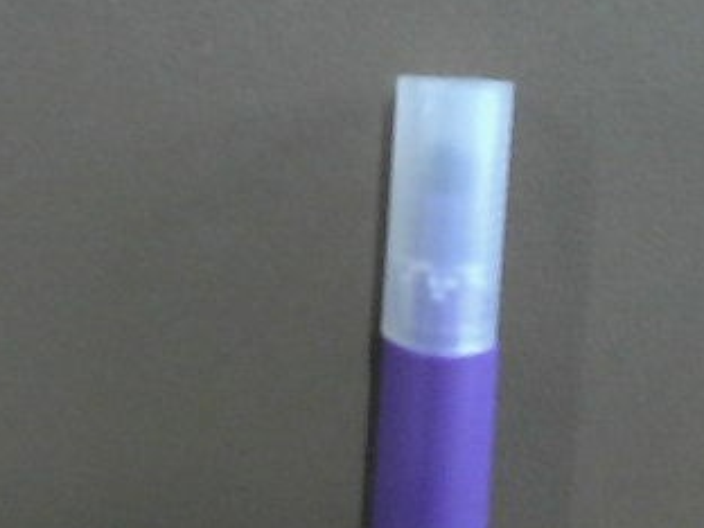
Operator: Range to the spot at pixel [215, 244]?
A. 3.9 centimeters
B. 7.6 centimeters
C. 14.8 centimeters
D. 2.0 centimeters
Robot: C
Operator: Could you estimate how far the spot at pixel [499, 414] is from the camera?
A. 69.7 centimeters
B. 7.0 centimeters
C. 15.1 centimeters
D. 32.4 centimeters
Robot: C
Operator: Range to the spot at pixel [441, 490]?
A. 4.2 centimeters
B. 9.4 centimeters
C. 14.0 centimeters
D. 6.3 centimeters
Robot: C
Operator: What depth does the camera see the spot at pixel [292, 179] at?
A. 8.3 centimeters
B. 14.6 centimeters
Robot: B
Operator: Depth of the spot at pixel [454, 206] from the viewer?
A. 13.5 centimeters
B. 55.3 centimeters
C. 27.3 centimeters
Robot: A
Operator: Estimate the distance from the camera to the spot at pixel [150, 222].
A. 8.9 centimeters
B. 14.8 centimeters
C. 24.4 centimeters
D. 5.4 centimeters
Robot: B
